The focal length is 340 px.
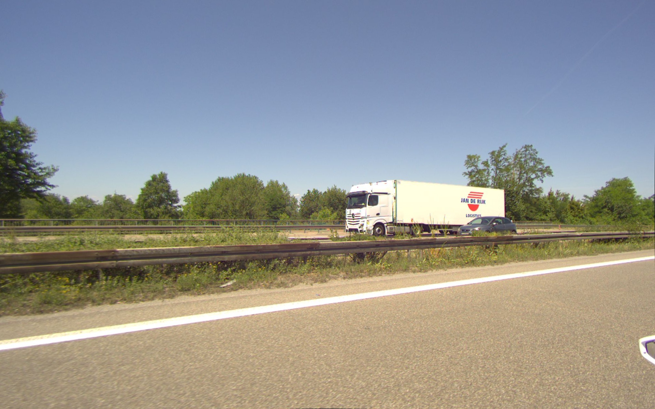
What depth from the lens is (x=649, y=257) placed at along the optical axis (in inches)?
455

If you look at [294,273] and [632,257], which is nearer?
[294,273]

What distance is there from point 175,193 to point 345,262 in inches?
3144

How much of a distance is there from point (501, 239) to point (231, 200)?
2437 inches

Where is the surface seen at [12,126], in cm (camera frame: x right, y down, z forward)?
(-2041, -495, 2157)

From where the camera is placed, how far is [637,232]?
1765 centimetres

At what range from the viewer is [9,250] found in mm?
5048

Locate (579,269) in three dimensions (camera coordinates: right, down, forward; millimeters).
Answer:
(6545, 1584, 8797)

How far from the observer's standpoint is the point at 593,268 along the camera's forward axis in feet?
29.5

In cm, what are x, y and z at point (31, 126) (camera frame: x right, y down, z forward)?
(-2000, -520, 2253)

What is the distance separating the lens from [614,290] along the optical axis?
6475 mm

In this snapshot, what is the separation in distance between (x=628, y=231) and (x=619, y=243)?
247 cm

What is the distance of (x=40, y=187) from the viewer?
23.0 meters

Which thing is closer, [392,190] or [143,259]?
[143,259]

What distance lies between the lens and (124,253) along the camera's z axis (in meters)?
5.78

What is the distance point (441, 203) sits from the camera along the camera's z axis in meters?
27.2

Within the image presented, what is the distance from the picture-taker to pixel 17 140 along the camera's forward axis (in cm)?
2128

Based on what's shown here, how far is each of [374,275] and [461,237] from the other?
4518 mm

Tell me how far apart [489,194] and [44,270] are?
31.7 m

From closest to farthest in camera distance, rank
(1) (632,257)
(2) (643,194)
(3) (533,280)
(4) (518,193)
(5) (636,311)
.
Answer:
(5) (636,311) < (3) (533,280) < (1) (632,257) < (4) (518,193) < (2) (643,194)

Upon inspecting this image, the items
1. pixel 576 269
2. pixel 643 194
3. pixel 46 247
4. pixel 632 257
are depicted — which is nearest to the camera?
pixel 46 247

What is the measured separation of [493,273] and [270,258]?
17.3ft

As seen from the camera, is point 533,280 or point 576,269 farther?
point 576,269
